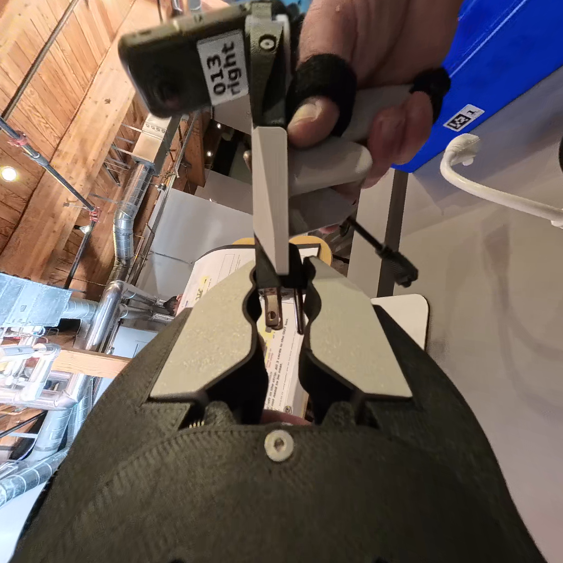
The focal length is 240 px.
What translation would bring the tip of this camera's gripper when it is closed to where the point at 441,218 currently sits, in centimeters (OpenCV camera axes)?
(25.6, -9.0, 23.7)

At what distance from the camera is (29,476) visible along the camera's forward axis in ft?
6.906

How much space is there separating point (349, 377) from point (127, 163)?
4.602m

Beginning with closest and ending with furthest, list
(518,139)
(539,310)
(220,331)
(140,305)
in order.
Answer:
1. (220,331)
2. (539,310)
3. (518,139)
4. (140,305)

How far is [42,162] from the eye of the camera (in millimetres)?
1738

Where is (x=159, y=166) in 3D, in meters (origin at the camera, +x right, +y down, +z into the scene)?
(-1.635, -1.541, 3.162)

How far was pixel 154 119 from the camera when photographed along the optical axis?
10.008ft

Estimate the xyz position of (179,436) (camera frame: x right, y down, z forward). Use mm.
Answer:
(-22, 33, 50)

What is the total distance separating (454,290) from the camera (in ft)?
1.064

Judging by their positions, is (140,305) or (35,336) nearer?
(35,336)

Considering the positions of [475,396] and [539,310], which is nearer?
[539,310]

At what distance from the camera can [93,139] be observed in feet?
8.573

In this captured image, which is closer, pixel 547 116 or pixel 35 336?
pixel 547 116

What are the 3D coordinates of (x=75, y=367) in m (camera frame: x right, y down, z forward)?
(-1.907, 0.798, 2.184)

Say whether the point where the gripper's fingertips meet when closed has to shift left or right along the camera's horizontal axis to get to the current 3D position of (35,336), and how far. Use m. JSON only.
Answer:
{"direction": "left", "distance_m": 1.919}

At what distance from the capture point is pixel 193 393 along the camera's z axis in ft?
0.204

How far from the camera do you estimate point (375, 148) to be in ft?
0.454

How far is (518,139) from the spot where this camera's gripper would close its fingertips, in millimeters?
375

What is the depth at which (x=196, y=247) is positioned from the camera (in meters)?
4.590

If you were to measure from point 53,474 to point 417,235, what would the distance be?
3.626 metres

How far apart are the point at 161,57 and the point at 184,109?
3.2 cm

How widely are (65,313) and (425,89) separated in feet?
9.533

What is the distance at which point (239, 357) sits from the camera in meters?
0.072

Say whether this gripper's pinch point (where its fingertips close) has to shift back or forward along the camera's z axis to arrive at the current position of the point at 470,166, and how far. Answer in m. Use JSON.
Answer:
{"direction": "forward", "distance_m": 0.210}

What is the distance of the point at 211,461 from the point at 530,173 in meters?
0.411

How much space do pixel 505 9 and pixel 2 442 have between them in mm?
5123

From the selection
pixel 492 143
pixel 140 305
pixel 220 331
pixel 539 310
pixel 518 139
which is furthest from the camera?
pixel 140 305
